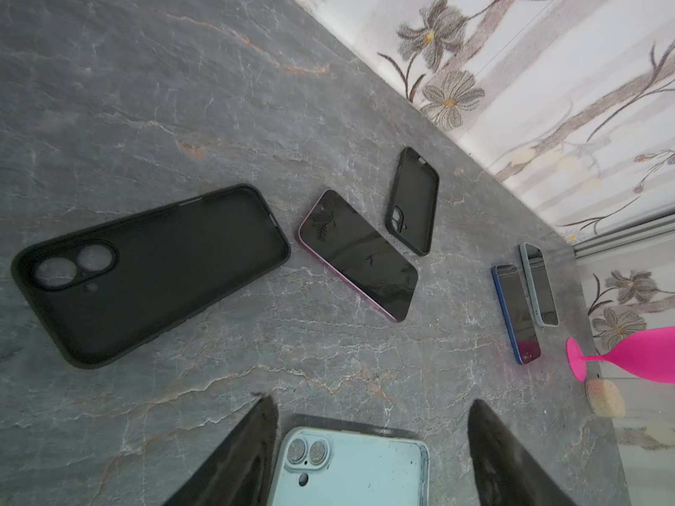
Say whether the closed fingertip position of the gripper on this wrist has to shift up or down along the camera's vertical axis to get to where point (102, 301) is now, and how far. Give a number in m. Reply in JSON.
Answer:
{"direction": "up", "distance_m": 0.023}

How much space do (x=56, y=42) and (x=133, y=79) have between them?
43 mm

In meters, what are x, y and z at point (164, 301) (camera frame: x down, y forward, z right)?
(0.030, 0.207, -0.114)

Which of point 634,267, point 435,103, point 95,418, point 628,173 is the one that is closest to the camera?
point 95,418

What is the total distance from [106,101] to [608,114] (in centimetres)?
70.1

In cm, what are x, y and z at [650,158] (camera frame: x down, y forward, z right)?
(-17.9, 49.0, 63.2)

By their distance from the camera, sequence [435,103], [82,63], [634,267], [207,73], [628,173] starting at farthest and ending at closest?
[634,267] → [628,173] → [435,103] → [207,73] → [82,63]

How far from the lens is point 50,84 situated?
0.219m

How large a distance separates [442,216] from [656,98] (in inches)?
16.60

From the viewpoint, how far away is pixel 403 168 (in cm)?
39.0

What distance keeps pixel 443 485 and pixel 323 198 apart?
0.296m

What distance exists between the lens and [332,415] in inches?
9.59

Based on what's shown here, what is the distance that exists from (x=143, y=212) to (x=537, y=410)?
528mm

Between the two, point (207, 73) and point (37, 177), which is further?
point (207, 73)

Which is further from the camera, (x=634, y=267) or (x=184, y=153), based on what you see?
(x=634, y=267)

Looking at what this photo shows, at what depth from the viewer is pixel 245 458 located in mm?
77

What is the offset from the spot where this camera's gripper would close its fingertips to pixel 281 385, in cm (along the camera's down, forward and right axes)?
(4.7, 13.7, -5.4)

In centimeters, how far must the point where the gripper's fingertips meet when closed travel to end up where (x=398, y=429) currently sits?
21.3

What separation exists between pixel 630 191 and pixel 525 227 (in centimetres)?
27.9

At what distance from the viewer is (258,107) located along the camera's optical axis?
0.984 feet

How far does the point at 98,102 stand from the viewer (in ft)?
0.755

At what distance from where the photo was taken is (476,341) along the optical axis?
14.36 inches

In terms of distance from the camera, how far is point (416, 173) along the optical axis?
40.3cm

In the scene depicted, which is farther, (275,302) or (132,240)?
(275,302)

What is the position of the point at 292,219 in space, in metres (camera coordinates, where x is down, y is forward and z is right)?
(-0.030, 0.280, -0.041)

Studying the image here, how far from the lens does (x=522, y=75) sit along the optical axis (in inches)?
16.79

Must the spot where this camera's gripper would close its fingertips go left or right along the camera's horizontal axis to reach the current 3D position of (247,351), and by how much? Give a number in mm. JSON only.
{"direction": "left", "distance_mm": 78}
